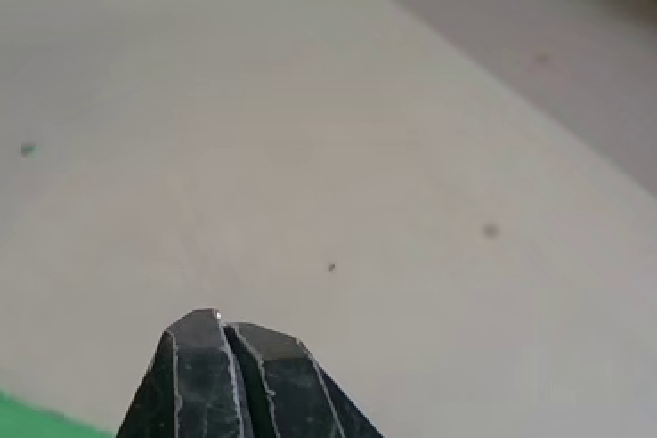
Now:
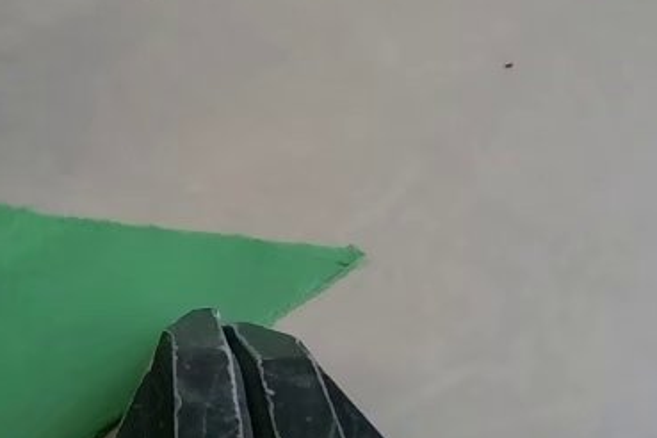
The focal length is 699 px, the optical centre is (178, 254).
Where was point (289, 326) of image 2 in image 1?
out of view
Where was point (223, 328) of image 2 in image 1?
on the gripper
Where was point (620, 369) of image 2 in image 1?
out of view
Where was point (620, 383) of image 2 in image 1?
out of view
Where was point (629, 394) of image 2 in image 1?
out of view
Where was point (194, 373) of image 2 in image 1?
on the gripper
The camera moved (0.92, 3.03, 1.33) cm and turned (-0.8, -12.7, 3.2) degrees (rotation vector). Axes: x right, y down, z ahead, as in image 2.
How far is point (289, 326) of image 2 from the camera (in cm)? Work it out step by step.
Match in image 1: out of view, so can't triangulate
Depth by eye ≈ 10.9 cm
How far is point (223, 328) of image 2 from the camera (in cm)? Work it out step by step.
Match in image 1: it moves with the camera, so can't triangulate
Depth by eye ≈ 9.2 cm
